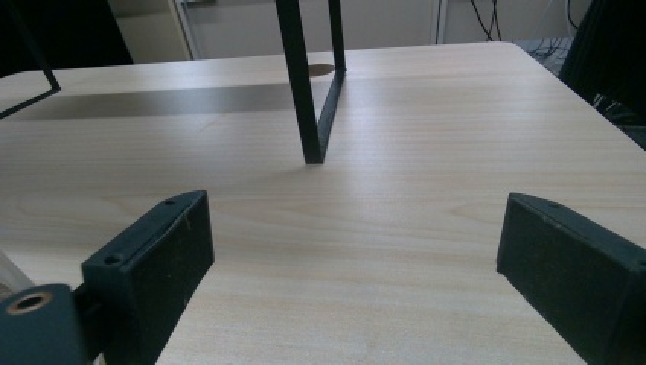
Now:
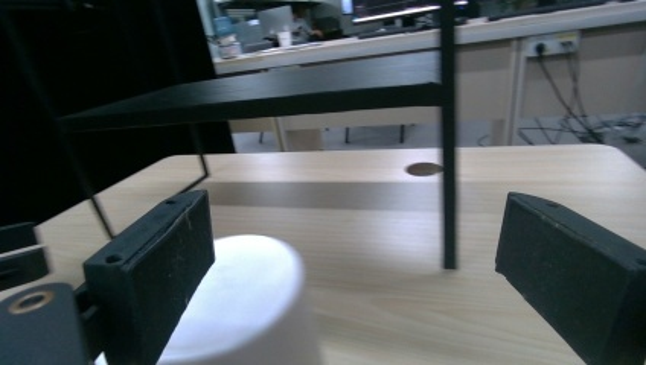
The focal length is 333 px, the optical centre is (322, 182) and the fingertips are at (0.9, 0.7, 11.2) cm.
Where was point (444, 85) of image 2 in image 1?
out of view
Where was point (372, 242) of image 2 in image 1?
[232, 143]
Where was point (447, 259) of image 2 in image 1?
[313, 154]
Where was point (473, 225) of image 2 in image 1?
[355, 119]
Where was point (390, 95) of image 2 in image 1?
out of view
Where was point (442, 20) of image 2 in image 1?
out of view
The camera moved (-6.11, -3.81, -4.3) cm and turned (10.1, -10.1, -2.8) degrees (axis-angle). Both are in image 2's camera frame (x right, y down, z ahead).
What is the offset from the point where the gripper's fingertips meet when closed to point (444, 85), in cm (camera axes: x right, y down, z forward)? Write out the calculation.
In image 1: out of view, so can't triangulate
Depth by eye: about 19.0 cm
Right of the camera = (x - centre x) * depth / focal length = (444 - 322) * 19.0 / 333 = 7.0 cm
Down from the camera = (y - centre y) * depth / focal length = (85 - 182) * 19.0 / 333 = -5.5 cm
Offset = (right, down, depth) - fingertips = (7.0, -5.5, 19.0) - (0.9, 0.7, 11.2) = (6.1, -6.2, 7.8) cm
Between the fingers? no
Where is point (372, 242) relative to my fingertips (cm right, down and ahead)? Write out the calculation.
In image 1: (232, 143)
Lens distortion: small
With the camera's turn undone = (232, 143) rotated by (-10.1, 10.1, 2.8) degrees = (294, 200)
Parallax in x = 294 - 372 = -78 px
Pixels from centre = 294 - 322 = -28 px
Depth = (focal length * move right - pixels from centre * move ahead) / parallax = (333 * (-6.11) - (-28) * (-4.3)) / (-78) = (-2034.63 - 120.4) / (-78) = -2155.03 / (-78) = 27.6 cm
Right of the camera = (x - centre x) * depth / focal length = (372 - 322) * 27.6 / 333 = 4.1 cm
Down from the camera = (y - centre y) * depth / focal length = (242 - 182) * 27.6 / 333 = 5.0 cm
Offset = (right, down, depth) - fingertips = (4.1, 5.0, 27.6) - (0.9, 0.7, 11.2) = (3.2, 4.3, 16.4) cm
Between the fingers? no
